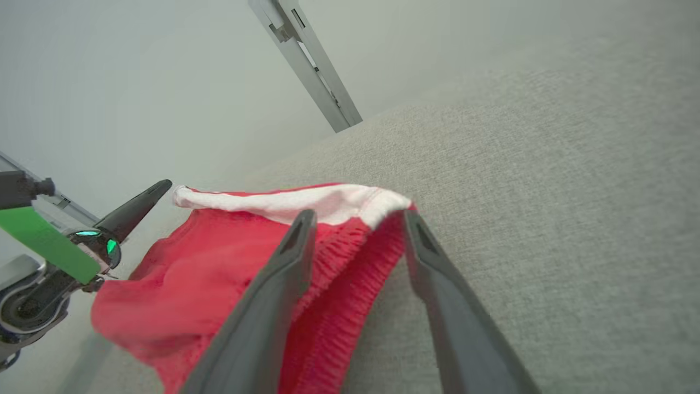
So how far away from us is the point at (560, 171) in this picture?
Close to 13.3 cm.

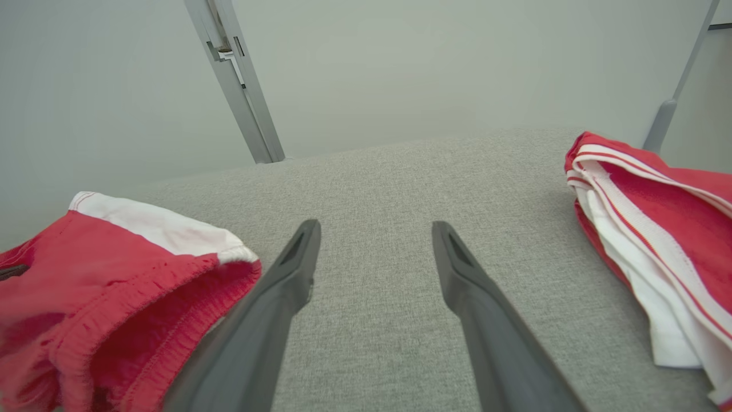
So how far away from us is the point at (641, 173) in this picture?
Close to 17.2 cm.

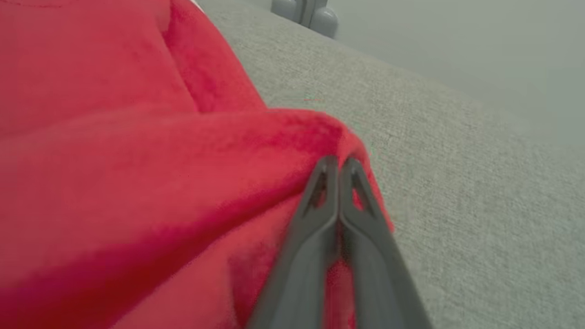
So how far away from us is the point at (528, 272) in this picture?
Close to 15.5 cm.

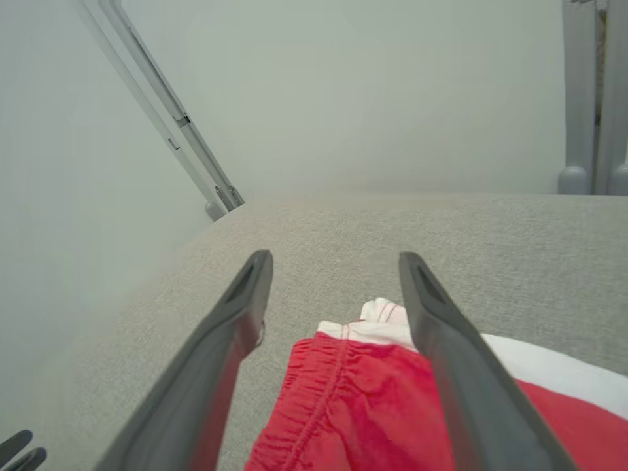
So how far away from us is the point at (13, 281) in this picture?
Close to 69.3 cm.

